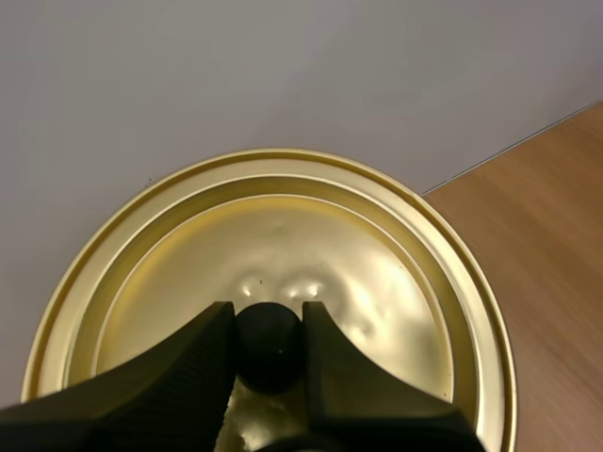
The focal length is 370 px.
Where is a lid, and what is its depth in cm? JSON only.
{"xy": [287, 226], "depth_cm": 15.6}
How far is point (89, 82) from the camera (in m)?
0.142
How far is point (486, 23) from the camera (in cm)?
24.7
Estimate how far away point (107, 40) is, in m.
0.135
